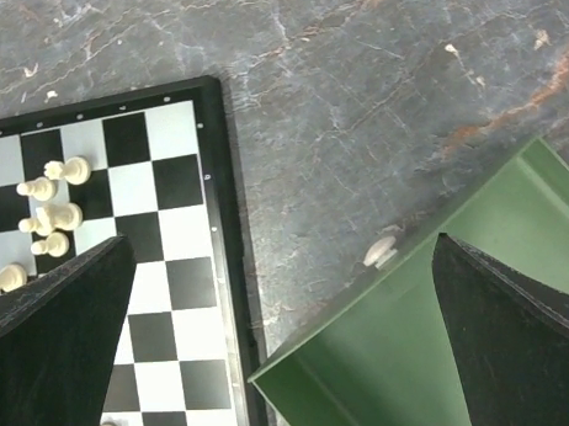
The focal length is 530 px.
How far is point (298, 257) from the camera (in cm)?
32.6
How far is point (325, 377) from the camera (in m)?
0.314
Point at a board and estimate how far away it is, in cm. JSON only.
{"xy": [154, 197], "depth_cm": 33.1}
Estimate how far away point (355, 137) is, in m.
0.316
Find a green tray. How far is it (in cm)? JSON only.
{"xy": [357, 379], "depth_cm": 31.6}
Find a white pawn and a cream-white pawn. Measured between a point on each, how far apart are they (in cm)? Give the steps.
White pawn: at (74, 170), depth ≈ 33.7 cm
Cream-white pawn: at (60, 216), depth ≈ 34.0 cm
Difference across the image ≈ 3.1 cm
Depth difference = 34.0 − 33.7 = 0.3 cm
Total distance = √(difference across the image² + depth difference²) = √(3.1² + 0.3²) = 3.1 cm
